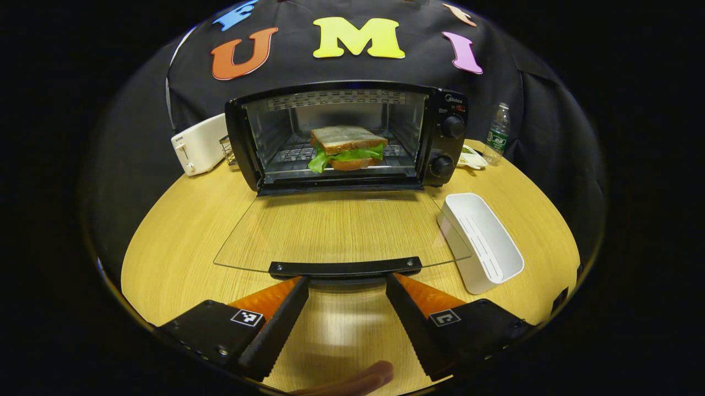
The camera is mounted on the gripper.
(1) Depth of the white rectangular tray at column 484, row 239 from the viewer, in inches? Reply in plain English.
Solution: Looking through the camera, the white rectangular tray at column 484, row 239 is about 7.6 inches away.
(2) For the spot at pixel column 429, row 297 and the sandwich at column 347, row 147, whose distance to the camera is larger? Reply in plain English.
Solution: Between the spot at pixel column 429, row 297 and the sandwich at column 347, row 147, the greater distance from the camera belongs to the sandwich at column 347, row 147.
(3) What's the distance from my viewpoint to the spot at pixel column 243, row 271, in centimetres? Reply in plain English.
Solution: Along the camera's viewing axis, the spot at pixel column 243, row 271 is 17.6 centimetres out.
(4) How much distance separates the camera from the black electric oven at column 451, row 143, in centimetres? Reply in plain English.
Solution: Along the camera's viewing axis, the black electric oven at column 451, row 143 is 21.5 centimetres out.
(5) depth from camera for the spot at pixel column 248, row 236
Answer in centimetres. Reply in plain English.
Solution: The spot at pixel column 248, row 236 sits 22.2 centimetres from the camera.
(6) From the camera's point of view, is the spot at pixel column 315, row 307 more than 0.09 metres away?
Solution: Yep
